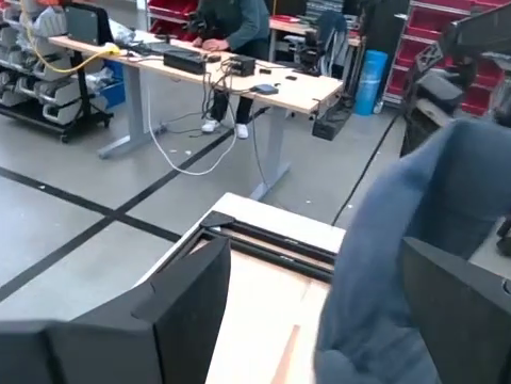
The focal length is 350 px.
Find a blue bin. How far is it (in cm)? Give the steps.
Position in the image: (376, 58)
Opposite edges: (362, 114), (377, 52)
Span in pixels = sqrt((377 - 362)^2 + (114 - 52)^2) = 64 px
Actual span ≈ 71.6 cm
Depth = focal length * actual span / span in pixels = 350 * 71.6 / 64 = 391.6 cm
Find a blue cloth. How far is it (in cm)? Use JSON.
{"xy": [438, 201], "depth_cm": 15.7}
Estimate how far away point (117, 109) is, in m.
3.277
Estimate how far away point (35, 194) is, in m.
2.144
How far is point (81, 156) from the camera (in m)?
2.597
